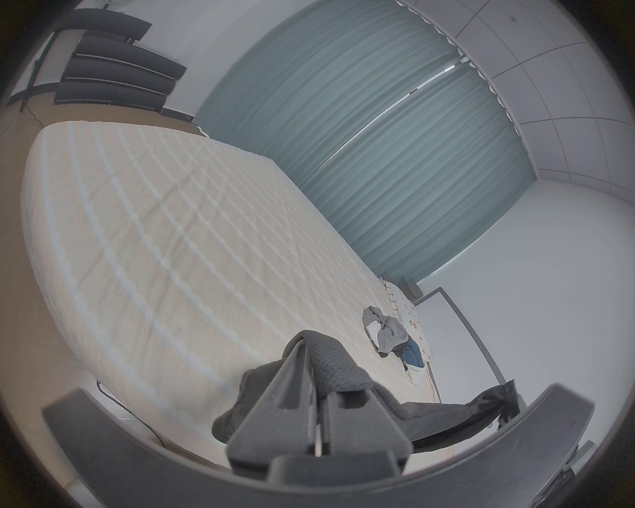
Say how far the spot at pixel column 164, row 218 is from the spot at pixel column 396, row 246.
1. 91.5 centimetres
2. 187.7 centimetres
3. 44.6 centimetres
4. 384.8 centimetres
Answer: 2
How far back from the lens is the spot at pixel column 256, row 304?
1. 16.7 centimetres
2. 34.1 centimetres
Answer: 2
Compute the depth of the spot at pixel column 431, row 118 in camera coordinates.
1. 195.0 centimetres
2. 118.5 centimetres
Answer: 2
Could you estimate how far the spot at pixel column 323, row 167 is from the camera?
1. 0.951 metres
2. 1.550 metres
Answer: 2
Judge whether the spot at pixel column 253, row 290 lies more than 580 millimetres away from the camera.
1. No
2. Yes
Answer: 1
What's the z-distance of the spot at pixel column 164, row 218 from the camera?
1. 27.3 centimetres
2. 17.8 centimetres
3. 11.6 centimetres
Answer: 1
